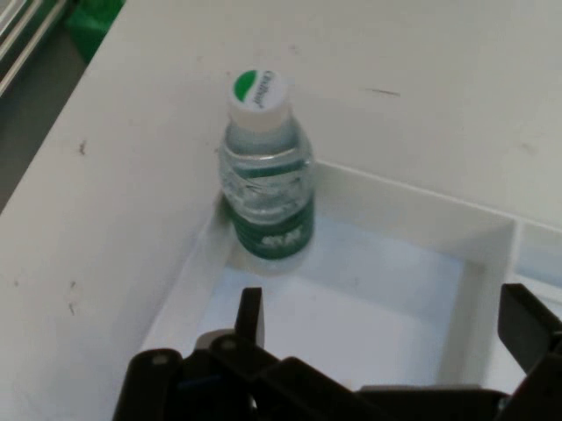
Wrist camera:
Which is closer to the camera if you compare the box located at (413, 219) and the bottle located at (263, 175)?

Closer: the bottle

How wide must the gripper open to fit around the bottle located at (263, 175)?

Probably around 5.7cm.

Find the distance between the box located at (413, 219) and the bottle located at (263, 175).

Looks like 14.1cm.

